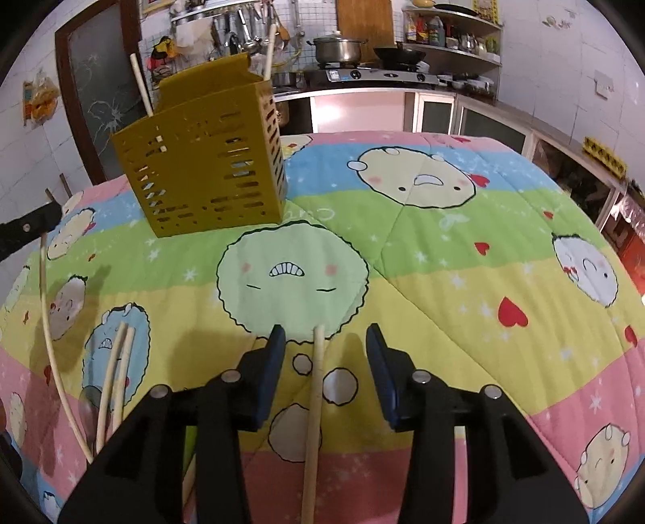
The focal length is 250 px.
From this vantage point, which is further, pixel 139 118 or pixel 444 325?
pixel 139 118

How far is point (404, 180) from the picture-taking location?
25.3 centimetres

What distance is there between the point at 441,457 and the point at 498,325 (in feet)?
0.409

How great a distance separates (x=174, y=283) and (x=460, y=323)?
21.7 centimetres

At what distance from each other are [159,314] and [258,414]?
14.4 centimetres

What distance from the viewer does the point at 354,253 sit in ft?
0.621

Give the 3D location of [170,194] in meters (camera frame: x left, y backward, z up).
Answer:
(0.146, -0.198, 0.067)

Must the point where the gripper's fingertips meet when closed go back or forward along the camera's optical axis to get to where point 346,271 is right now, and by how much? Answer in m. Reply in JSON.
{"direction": "forward", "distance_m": 0.049}

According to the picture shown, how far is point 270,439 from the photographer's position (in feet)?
0.344

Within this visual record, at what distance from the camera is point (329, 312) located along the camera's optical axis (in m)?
0.157

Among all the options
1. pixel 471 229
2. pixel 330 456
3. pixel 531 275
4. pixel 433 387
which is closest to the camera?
pixel 433 387

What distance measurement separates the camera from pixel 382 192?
0.242m

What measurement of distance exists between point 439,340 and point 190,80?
1.045 ft

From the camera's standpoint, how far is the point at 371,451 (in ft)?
0.319

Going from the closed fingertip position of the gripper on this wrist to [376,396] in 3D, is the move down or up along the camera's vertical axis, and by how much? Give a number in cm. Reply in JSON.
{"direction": "down", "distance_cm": 3.4}

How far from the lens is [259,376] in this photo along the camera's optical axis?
79 mm

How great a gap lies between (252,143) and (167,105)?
0.142 metres

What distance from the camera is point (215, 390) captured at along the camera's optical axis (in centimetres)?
6.8

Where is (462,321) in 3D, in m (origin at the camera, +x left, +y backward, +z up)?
(-0.089, -0.139, -0.037)

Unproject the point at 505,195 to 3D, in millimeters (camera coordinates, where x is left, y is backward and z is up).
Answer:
(-213, -226, 81)

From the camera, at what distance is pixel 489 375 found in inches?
4.41

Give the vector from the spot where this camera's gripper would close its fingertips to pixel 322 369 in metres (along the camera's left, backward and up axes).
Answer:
(0.002, -0.003, -0.023)

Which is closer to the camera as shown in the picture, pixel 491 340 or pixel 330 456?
pixel 330 456

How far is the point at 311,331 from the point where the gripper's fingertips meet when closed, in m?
0.022

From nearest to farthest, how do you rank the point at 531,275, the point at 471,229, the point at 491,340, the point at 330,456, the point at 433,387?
the point at 433,387 < the point at 330,456 < the point at 491,340 < the point at 531,275 < the point at 471,229

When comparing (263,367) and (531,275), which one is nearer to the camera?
(263,367)

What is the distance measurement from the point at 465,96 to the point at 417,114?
34.9cm
